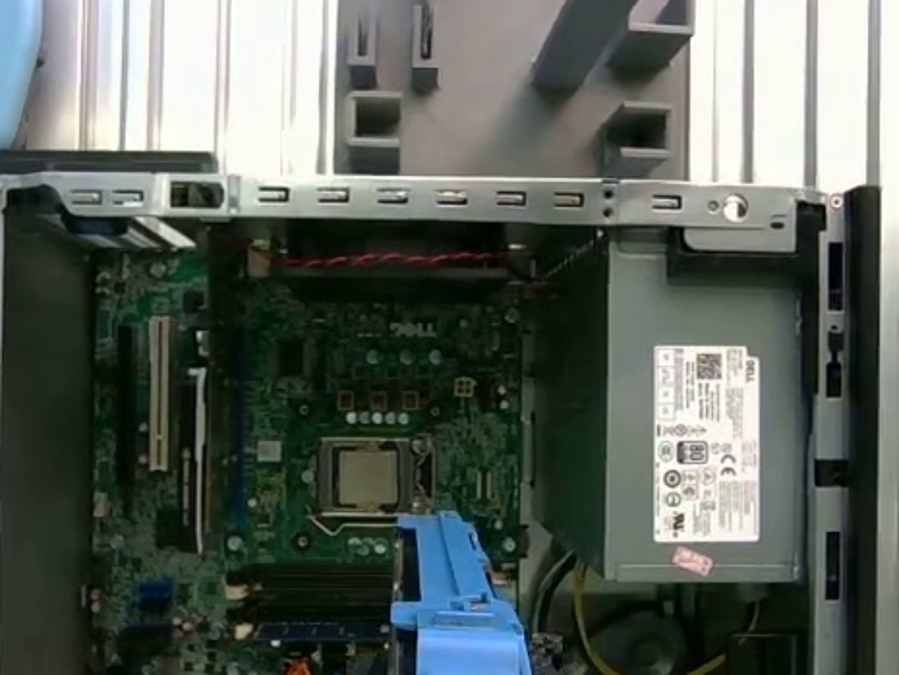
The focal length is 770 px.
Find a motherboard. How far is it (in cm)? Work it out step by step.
Location: (273, 420)
Endpoints: (95, 464), (520, 469)
Apparent size = √((520 − 95)² + (469 − 464)²) = 425 px
Actual size ≈ 24.2 cm
Distance = focal length × actual size / apparent size = 770 × 24.2 / 425 = 43.8 cm
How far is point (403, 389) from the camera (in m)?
0.438
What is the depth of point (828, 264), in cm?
29.5
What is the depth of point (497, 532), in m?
0.440
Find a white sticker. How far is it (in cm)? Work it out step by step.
Location: (706, 385)
Endpoints: (706, 347), (706, 540)
Apparent size = 540 − 347 = 193 px
Actual size ≈ 7.6 cm
Distance = focal length × actual size / apparent size = 770 × 7.6 / 193 = 30.3 cm
